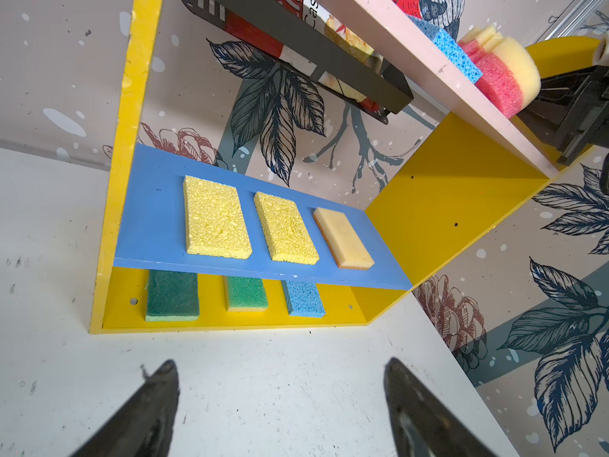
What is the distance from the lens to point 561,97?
1.002ft

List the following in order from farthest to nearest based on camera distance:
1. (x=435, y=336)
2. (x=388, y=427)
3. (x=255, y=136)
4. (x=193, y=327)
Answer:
1. (x=435, y=336)
2. (x=255, y=136)
3. (x=388, y=427)
4. (x=193, y=327)

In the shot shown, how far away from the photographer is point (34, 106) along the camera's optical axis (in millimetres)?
394

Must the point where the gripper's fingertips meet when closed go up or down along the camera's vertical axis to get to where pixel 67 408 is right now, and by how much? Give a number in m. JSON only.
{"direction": "down", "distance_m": 0.126}

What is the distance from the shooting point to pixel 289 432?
0.358 meters

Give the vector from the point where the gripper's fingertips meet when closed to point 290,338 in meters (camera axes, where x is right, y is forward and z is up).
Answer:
(-0.017, 0.364, -0.134)

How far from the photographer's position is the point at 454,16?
0.579 meters

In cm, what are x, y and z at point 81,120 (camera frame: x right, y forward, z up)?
(-41.6, 43.4, 18.8)

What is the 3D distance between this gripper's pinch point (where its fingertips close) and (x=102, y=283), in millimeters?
245

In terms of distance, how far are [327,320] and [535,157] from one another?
1.279 ft

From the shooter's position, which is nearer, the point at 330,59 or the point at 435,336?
the point at 330,59

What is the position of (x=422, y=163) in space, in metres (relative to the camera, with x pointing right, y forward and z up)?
(0.234, 0.541, 0.124)

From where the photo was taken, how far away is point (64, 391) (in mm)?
251

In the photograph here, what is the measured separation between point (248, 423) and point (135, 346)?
175mm

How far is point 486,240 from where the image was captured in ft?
2.443

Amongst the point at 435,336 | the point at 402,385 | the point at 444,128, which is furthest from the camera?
the point at 435,336

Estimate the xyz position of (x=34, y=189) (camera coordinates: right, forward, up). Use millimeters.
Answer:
(-428, 364, 57)

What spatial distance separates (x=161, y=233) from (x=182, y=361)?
174mm

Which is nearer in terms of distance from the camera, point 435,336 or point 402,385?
point 402,385

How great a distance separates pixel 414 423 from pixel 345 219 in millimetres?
428

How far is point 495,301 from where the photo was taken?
2.352 ft

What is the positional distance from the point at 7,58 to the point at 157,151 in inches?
10.78

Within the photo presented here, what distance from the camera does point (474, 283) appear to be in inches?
29.90

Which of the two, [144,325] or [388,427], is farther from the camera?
[388,427]

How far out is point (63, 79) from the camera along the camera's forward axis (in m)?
0.389

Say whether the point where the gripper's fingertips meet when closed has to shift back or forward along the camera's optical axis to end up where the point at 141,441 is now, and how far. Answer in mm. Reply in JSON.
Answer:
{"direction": "back", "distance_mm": 28}

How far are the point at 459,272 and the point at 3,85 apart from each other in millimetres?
1073
